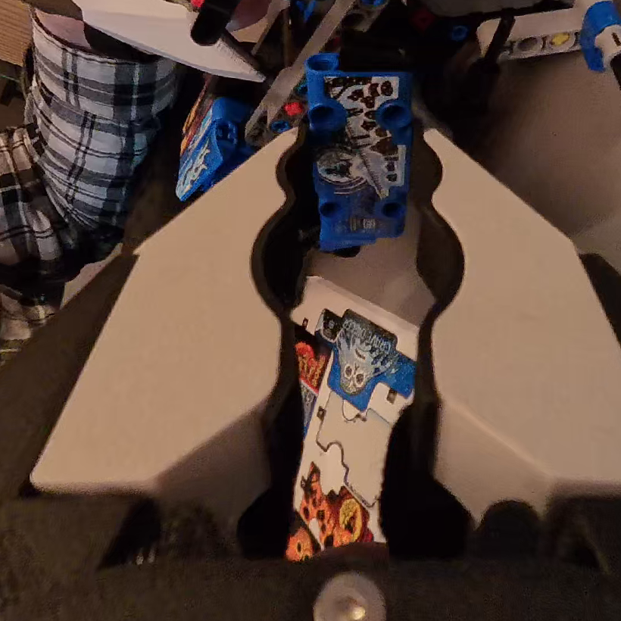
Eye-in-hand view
Say how far the blue printed panel at (360, 163) is from pixel (38, 528). I need it in inches. Answer in JSON. -> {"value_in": 3.7}
Along the viewing direction, how far away is the blue printed panel at (360, 163)? I need it in inches. Answer in JSON. -> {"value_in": 5.3}
Find how much deeper pixel (442, 79) is than pixel (551, 373) in this image. I need it in inches. Answer in JSON. -> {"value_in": 2.8}
Compute the depth of pixel (38, 528) in camera coordinates. I need it in inches. Answer in JSON. -> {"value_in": 2.6}
What's the z-distance of pixel (14, 279) from the camera? I need it in inches. Answer in JSON. -> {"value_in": 19.6}
Let me check the distance from pixel (14, 279) to pixel (514, 454). I need it in inches. Answer in JSON. -> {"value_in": 19.6}
I'm wondering how far pixel (442, 79) is from pixel (551, 373). I need it in inches. Answer in JSON. -> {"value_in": 3.9}
